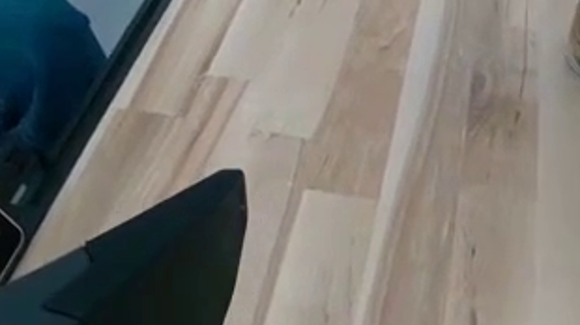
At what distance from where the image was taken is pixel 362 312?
313 mm

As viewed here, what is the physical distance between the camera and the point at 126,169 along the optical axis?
1.259 ft

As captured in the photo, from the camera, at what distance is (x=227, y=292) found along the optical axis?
0.339 ft

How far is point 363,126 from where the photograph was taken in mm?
377

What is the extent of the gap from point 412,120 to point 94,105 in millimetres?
206

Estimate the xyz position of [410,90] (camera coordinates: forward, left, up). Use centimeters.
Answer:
(38.7, -7.9, 4.7)

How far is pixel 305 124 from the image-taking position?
1.260 ft

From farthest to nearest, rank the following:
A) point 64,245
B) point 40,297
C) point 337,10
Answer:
1. point 337,10
2. point 64,245
3. point 40,297

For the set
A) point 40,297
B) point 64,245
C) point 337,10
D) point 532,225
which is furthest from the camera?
point 337,10

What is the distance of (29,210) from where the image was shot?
1.198 ft

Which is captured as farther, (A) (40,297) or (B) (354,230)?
(B) (354,230)

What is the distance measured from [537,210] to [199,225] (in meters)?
0.284

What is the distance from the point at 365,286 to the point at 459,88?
0.478 ft

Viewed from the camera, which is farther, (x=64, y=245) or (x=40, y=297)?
(x=64, y=245)

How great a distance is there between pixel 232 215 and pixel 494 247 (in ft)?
0.827

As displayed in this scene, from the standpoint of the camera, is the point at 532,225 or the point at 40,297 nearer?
the point at 40,297

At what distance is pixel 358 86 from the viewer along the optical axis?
1.295 feet

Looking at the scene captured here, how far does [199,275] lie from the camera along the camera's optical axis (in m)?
0.091

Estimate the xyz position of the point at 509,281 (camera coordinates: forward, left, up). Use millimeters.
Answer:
(309, -115, -62)

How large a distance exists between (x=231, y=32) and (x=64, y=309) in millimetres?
388

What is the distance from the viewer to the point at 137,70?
0.429 meters

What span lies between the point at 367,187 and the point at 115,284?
28.9cm

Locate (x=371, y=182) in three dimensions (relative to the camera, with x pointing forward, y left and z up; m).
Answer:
(0.354, -0.048, -0.011)
